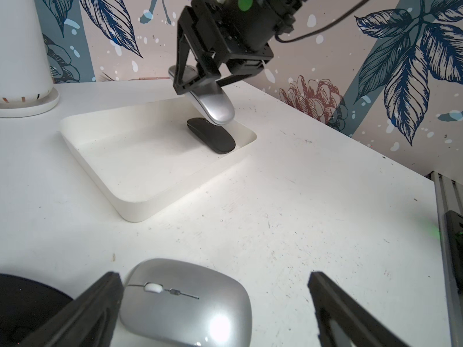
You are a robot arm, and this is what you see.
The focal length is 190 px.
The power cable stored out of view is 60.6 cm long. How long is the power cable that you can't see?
The power cable is 60.6 cm long.
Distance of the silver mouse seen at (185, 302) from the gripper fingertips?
About 8.2 centimeters
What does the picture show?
A white tabletop with a silver computer mouse near your gripper, a white tray holding a dark object, and another robot gripper holding a silver item over the tray, with a leaf-patterned wall behind.
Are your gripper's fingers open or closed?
Your gripper's fingers are open.
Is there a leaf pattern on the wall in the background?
Yes, there is.
